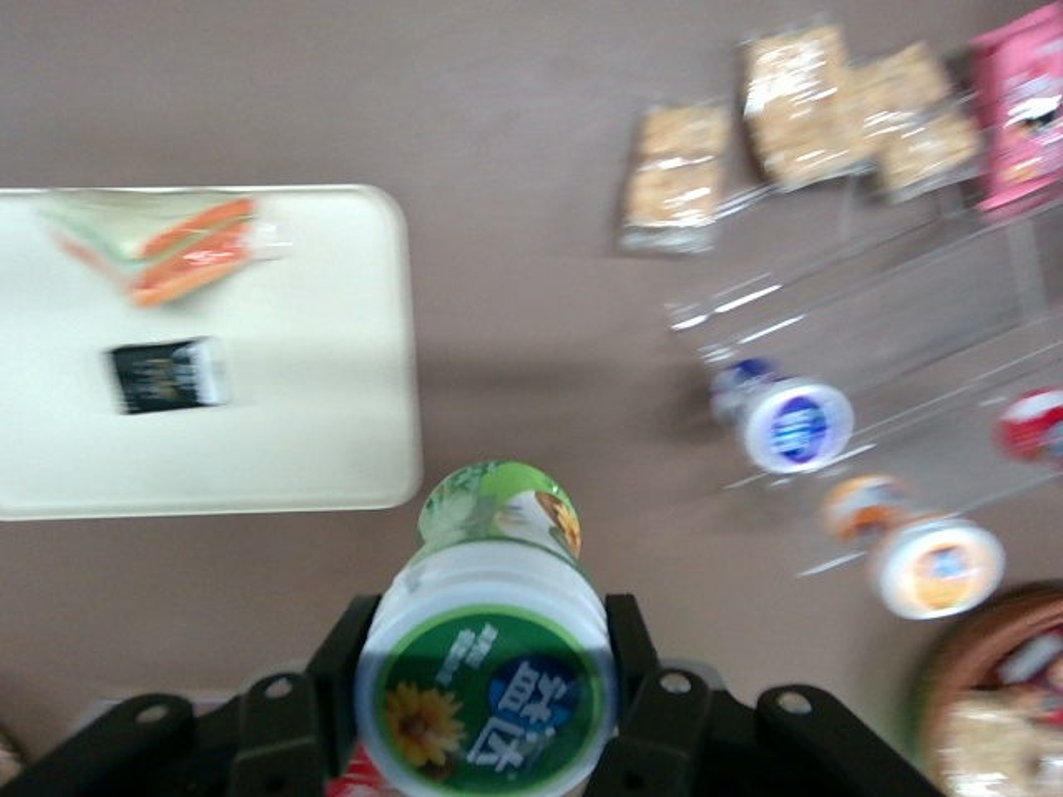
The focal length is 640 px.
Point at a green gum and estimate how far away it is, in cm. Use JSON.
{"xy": [487, 656], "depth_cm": 12.6}
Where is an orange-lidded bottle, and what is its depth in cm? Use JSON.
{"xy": [939, 568], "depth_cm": 33.8}
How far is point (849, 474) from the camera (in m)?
0.570
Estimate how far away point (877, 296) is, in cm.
52.8
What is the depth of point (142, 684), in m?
0.595
